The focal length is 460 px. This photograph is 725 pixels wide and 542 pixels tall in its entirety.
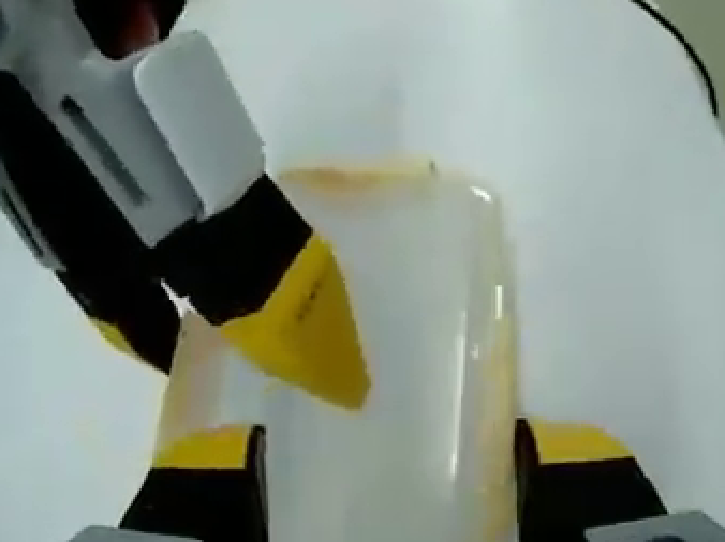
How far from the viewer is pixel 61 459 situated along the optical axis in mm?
240

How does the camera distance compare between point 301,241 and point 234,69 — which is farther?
point 234,69

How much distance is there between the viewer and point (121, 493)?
21.8 centimetres

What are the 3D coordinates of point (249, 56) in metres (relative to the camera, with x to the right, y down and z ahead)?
(-0.100, -0.182, 0.354)

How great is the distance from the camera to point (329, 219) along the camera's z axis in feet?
0.822

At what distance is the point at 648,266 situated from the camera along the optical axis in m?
0.184

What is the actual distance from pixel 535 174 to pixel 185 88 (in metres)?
0.199

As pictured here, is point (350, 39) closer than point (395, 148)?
No

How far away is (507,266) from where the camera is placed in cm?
20.9

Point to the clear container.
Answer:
[387, 408]

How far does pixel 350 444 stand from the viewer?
0.196 meters

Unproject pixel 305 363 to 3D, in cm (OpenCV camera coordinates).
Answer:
(-1.3, 2.2, 10.4)

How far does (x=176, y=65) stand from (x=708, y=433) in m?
0.222

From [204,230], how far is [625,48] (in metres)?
0.289

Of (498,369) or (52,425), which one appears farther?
(52,425)

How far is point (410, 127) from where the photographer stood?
0.263 metres

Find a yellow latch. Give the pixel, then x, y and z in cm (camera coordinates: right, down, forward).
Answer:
(359, 166), at (-0.2, -6.1, 26.0)

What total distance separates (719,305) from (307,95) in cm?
28.8

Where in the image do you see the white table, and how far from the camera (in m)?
(419, 22), 0.305 m

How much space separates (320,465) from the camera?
196 millimetres
